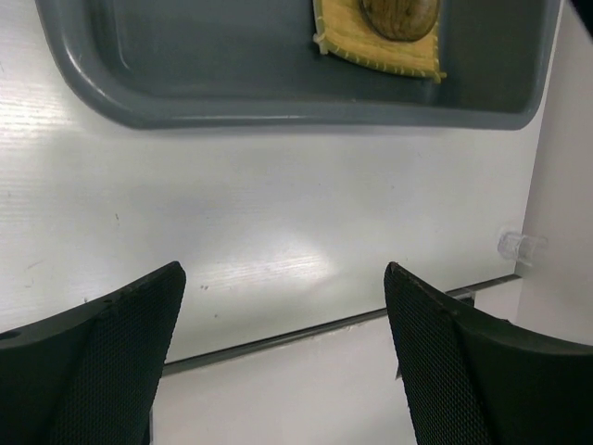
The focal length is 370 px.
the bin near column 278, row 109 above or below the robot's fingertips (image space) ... above
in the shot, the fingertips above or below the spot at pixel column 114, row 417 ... above
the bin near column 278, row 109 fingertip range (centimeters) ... 15
